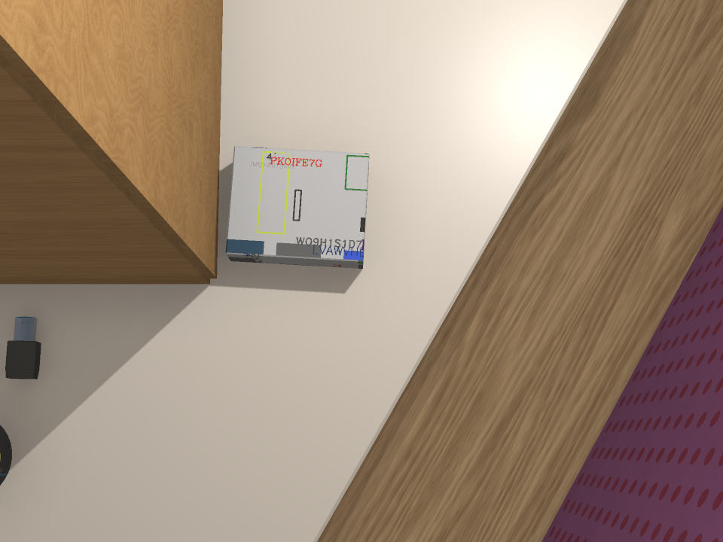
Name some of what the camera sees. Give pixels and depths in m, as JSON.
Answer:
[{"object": "plug", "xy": [23, 350], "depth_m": 0.644}]

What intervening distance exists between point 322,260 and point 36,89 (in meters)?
0.34

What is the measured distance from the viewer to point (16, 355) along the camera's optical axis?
644 millimetres

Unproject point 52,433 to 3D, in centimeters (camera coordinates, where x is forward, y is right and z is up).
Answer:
(64.7, -19.0, -10.0)

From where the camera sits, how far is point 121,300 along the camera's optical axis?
26.01 inches

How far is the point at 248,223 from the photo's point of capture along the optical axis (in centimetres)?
64.0

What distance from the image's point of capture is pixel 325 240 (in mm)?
639

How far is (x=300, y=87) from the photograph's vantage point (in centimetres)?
68.3

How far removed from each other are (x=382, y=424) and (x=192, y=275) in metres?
0.15

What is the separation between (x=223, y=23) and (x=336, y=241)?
0.17m

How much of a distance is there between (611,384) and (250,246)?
2.860ft

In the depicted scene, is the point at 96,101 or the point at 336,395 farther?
the point at 336,395

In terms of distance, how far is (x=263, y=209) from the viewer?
642 millimetres

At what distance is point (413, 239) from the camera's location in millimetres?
666

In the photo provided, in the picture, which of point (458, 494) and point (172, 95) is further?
point (458, 494)

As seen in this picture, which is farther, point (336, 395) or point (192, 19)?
point (336, 395)

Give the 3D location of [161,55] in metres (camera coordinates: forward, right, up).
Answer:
(0.483, -0.092, 0.099)

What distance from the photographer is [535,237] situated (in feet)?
4.69
